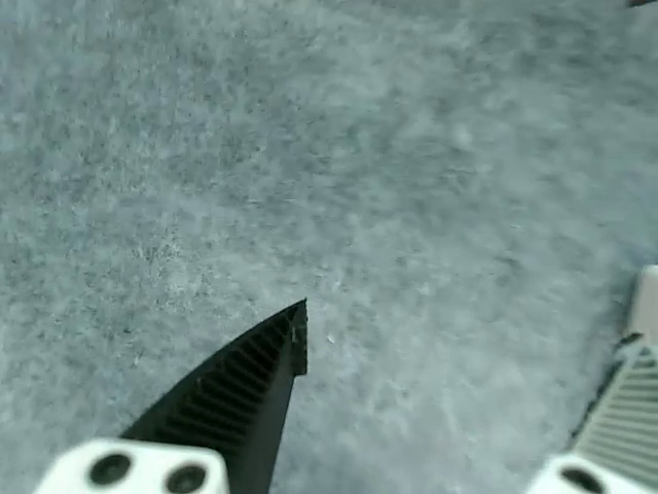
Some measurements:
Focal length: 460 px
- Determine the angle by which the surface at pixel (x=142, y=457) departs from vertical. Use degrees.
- 16°
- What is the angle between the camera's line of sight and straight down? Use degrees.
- 8°
